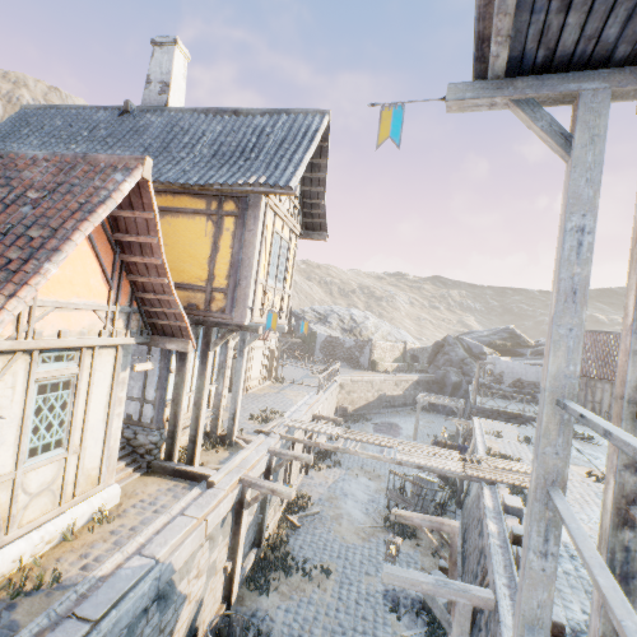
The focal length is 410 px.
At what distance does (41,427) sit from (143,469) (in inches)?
165

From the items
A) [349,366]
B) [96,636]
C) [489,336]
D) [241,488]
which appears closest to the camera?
[96,636]

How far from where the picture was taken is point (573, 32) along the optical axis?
11.5 ft

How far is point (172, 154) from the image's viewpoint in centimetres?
1026

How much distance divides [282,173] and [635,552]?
852 cm

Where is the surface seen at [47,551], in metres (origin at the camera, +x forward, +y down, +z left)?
(6.46, 3.75, 4.39)

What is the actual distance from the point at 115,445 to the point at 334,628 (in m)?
7.16

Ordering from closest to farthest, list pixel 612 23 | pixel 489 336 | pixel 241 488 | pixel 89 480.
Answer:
1. pixel 612 23
2. pixel 89 480
3. pixel 241 488
4. pixel 489 336

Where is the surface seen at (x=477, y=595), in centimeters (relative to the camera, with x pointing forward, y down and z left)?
(691, 453, -258)

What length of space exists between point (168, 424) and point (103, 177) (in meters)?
6.47

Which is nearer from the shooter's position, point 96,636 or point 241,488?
point 96,636

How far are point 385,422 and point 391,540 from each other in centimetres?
2484

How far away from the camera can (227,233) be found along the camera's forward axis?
9406mm

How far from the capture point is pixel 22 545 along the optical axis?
5.99 m

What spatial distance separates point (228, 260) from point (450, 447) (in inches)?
527

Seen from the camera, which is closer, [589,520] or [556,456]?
[556,456]

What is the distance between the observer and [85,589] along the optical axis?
225 inches

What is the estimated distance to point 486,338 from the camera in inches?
1914

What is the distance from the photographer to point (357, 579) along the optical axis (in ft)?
40.9

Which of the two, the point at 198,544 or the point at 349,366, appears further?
the point at 349,366

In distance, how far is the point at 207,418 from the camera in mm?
12384

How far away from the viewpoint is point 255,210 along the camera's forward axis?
935cm

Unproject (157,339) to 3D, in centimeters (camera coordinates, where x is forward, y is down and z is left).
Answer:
(845, 44, 342)
